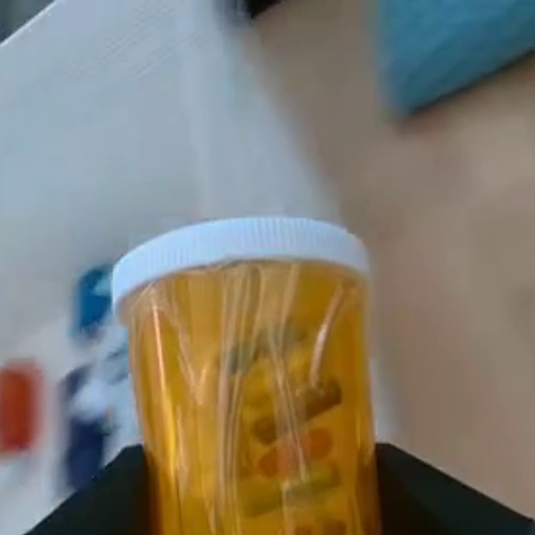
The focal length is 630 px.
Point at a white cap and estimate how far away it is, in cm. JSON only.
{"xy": [271, 236], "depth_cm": 9.0}
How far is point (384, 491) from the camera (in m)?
0.094
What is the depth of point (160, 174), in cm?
43.3
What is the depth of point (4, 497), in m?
0.507
